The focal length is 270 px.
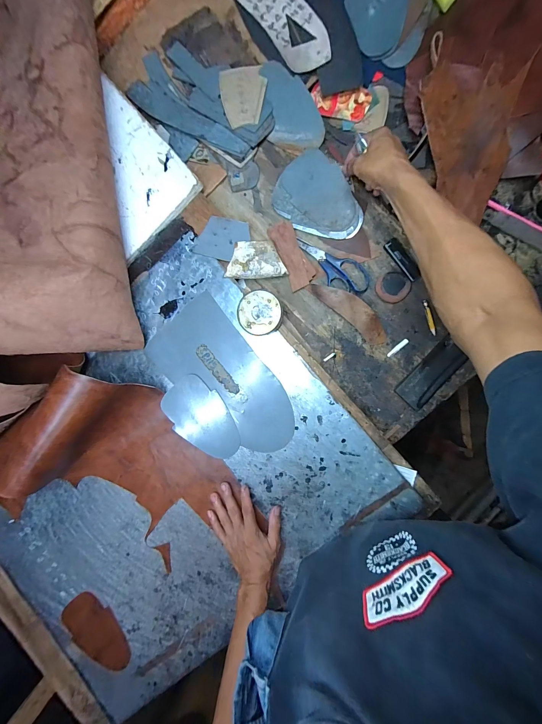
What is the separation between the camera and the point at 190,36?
19.01 inches

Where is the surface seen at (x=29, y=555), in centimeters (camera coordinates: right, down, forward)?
(-50.2, 40.2, 56.1)

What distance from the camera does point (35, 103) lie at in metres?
0.394

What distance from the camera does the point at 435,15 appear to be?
1.475ft

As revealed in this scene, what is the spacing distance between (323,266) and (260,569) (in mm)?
531

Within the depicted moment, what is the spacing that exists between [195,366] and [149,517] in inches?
12.33

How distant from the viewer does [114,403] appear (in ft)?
1.523

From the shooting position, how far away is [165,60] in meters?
0.491

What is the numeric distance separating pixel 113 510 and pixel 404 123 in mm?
898

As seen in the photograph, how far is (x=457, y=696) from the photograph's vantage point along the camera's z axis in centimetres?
15.0

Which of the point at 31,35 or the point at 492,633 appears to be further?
the point at 31,35

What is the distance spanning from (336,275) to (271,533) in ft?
1.533

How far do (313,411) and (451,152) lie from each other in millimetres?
485

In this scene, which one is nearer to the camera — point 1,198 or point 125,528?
point 1,198

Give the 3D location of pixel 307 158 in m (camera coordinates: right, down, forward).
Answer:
(0.063, -0.354, 0.468)

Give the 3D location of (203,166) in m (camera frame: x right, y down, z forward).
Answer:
(-0.127, -0.364, 0.503)

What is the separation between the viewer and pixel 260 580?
448 mm

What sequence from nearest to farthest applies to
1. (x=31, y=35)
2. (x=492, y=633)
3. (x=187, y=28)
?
(x=492, y=633), (x=31, y=35), (x=187, y=28)

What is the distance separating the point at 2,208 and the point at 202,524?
62.3 centimetres

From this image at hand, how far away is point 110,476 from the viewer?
52.3 cm

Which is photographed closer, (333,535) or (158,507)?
(333,535)

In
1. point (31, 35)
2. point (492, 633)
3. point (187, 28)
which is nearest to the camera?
point (492, 633)

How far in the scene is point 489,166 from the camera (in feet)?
1.450
